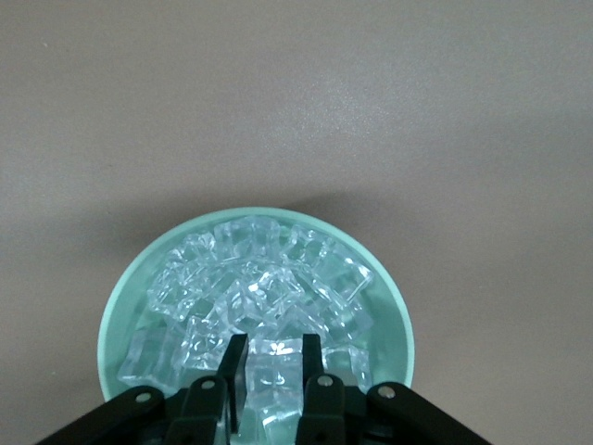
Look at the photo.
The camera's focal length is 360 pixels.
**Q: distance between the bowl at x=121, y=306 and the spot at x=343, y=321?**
Just about 4.1 inches.

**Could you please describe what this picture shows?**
A black two-fingered gripper is positioned over a pale green round container filled with clear, ice-like cubes on a plain greyish-brown surface.

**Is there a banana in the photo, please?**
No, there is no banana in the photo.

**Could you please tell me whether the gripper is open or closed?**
The gripper is open, with a gap between its fingers.

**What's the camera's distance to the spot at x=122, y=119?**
7.4 inches from the camera.

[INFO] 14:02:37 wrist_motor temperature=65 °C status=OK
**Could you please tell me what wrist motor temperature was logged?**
The logged wrist motor temperature was 65 °C.

